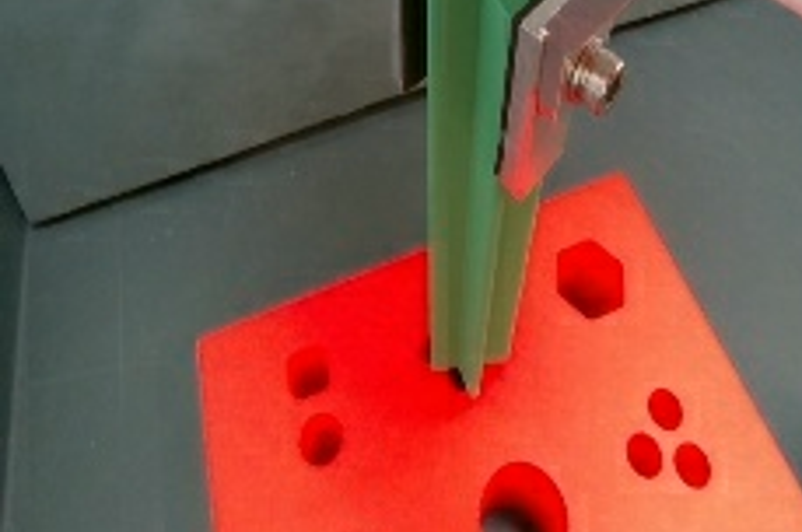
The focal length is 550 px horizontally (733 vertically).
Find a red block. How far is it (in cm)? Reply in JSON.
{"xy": [663, 509], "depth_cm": 22.2}
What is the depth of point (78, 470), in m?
0.276
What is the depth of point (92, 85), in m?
0.338
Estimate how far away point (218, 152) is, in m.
0.363
